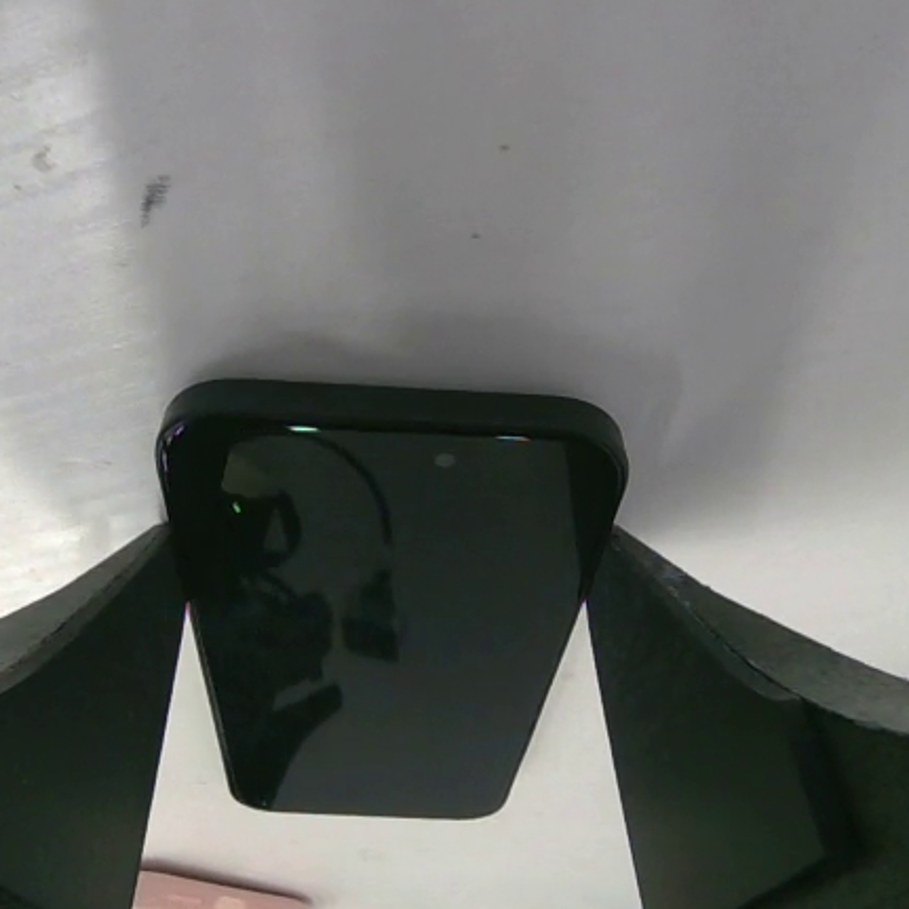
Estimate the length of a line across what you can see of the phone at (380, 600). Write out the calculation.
True size ≈ 6.6 cm
Edge pixels: (189, 591), (576, 611)
Apparent size = √((576 − 189)² + (611 − 591)²) = 388 px
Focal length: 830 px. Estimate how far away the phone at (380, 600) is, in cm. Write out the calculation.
Distance = focal length × true size ÷ apparent size = 830 × 6.6 ÷ 388 = 14.1 cm
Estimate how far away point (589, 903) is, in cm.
26.8
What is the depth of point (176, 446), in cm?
11.9
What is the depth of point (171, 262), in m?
0.107
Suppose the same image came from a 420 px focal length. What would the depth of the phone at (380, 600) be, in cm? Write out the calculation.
Distance = focal length × true size ÷ apparent size = 420 × 6.6 ÷ 388 = 7.1 cm
